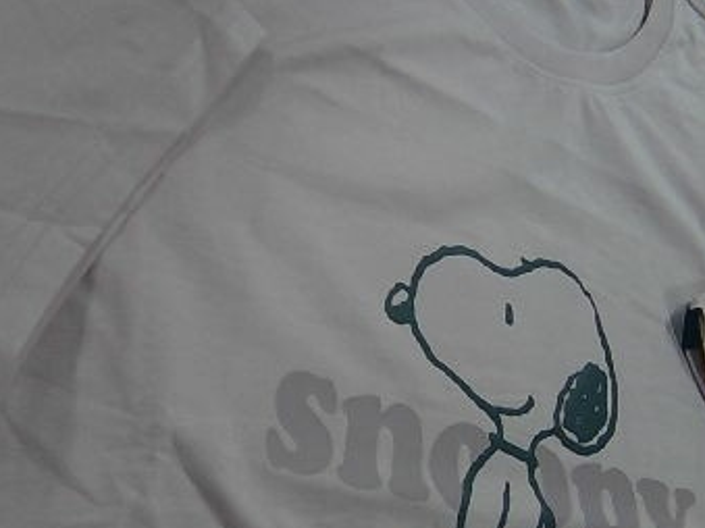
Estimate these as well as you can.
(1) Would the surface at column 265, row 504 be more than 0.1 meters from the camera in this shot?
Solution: Yes.
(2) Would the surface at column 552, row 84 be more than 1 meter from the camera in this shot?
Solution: No.
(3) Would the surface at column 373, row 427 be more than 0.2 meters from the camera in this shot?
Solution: Yes.
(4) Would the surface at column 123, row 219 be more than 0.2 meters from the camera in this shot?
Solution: Yes.
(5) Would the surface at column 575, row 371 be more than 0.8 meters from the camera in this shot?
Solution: No.
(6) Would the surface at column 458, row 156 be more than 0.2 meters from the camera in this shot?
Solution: Yes.
